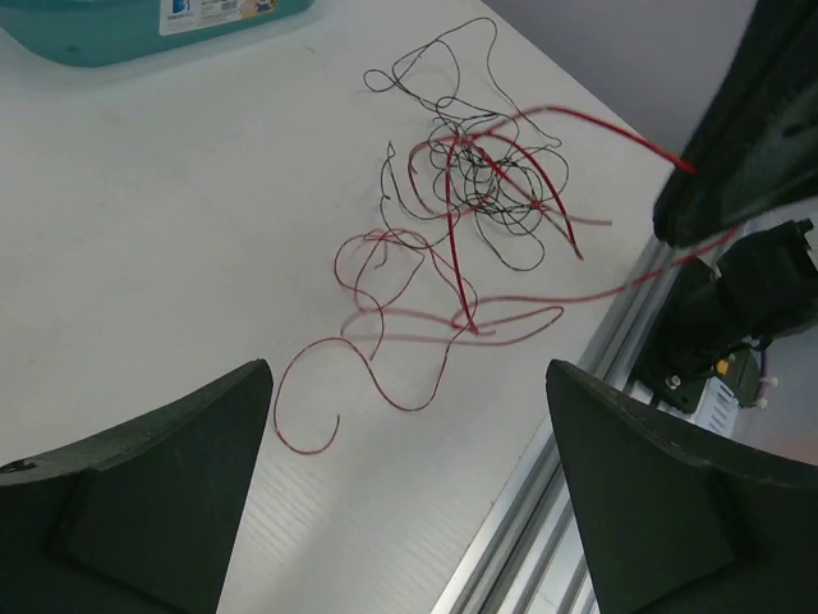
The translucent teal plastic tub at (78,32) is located 16.5 in from the end effector's fingertips.
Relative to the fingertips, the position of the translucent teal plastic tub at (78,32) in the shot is higher.
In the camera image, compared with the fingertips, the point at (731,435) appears lower.
